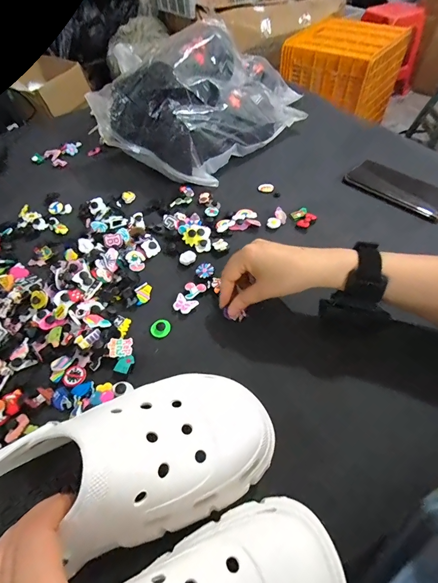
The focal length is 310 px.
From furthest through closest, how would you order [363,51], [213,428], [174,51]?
[363,51] → [174,51] → [213,428]

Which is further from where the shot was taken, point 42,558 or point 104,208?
point 104,208

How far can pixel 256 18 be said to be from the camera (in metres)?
1.708

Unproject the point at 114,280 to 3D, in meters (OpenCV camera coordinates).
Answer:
(-0.146, -0.015, 0.434)

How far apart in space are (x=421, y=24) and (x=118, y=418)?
2.892 metres

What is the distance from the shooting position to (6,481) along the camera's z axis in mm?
241

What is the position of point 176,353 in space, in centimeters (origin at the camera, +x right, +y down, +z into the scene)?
(-5.2, 7.6, 38.0)

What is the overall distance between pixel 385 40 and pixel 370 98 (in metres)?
0.211

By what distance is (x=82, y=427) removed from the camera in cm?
22.9

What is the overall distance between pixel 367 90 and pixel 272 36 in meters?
0.741

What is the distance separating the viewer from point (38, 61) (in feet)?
6.876

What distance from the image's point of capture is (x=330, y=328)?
0.373m

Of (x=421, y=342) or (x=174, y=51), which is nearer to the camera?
(x=421, y=342)

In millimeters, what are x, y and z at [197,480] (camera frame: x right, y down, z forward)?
(-15, 133, 219)

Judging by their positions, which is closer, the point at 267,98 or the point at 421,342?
the point at 421,342

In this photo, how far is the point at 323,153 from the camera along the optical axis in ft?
2.336

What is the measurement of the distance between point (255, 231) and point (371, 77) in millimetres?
1309

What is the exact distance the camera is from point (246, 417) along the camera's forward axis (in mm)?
250

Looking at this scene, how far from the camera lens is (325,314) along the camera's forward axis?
0.370 metres

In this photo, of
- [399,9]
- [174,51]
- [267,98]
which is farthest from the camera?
[399,9]

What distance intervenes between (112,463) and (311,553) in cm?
13.8

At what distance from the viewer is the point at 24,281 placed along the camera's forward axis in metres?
0.440

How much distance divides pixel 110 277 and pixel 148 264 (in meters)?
0.056
